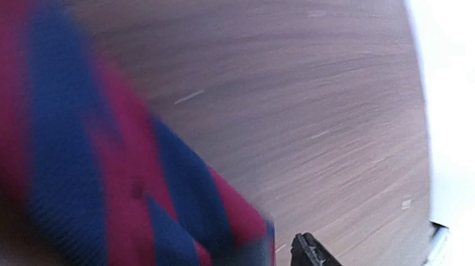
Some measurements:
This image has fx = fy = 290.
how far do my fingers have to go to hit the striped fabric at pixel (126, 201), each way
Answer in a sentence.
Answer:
In the end effector's own frame, reaching the striped fabric takes a move of 3.2 cm to the left, 1.9 cm up and 0.5 cm forward.
